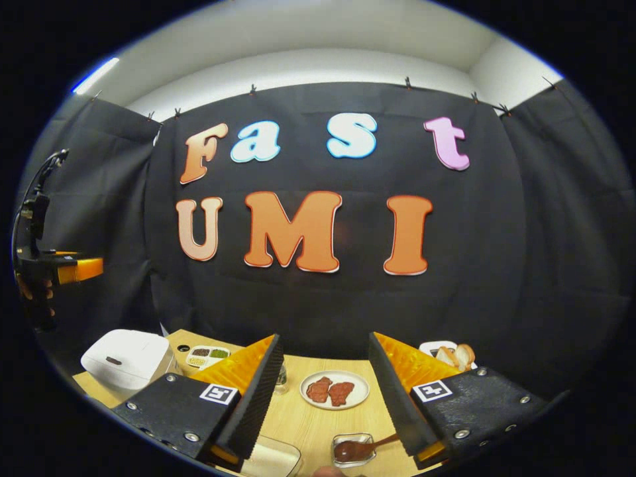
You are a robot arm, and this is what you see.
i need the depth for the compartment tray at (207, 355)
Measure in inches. Approximately 23.6 inches
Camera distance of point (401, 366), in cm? Approximately 9.1 centimetres
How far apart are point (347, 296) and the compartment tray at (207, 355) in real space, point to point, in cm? Approximately 60.3 centimetres
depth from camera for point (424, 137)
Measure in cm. Approximately 74.3 centimetres
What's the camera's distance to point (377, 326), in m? Approximately 0.744 metres
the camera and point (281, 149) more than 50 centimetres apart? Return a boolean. True
